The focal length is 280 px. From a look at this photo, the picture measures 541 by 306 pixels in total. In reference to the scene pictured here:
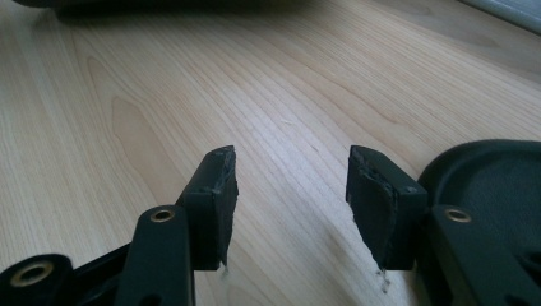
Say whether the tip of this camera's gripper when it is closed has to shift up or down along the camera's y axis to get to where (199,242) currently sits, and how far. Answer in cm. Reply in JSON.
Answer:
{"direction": "down", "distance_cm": 1.7}

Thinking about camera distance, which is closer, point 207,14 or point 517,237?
point 517,237

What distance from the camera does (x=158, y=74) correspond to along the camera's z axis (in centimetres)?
21.0

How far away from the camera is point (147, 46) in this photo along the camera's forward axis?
8.95 inches

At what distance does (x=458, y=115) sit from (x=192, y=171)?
162mm

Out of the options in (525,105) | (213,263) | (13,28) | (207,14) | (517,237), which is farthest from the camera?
(13,28)

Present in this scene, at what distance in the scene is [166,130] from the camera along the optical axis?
0.602ft

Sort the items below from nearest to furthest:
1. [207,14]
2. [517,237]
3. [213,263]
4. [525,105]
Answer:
[213,263] < [517,237] < [525,105] < [207,14]

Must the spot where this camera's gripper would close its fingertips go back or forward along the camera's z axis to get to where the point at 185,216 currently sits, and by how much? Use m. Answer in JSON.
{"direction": "back", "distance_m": 0.044}

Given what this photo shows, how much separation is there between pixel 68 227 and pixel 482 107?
25.3cm

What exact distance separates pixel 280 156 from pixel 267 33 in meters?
0.11

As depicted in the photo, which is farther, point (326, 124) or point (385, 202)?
point (326, 124)

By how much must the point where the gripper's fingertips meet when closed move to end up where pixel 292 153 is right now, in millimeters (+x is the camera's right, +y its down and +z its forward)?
(5, -6, 51)

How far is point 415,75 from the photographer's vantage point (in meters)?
0.18

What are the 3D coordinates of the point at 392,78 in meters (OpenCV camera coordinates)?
(0.080, -0.049, 0.181)

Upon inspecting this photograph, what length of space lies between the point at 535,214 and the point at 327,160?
93 millimetres

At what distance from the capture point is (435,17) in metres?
0.20

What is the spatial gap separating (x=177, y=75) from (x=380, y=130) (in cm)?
14.8

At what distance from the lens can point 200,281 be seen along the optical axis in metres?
0.14

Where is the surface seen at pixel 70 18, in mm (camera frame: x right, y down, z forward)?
(-188, -127, 261)

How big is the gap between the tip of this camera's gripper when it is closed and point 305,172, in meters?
0.05

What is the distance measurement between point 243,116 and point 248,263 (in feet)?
0.30

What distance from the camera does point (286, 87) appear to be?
188mm

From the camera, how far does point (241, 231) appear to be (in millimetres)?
146

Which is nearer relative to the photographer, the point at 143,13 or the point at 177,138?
the point at 177,138

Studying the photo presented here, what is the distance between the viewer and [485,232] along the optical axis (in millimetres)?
62

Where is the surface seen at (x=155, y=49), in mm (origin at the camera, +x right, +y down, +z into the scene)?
(-93, -84, 224)
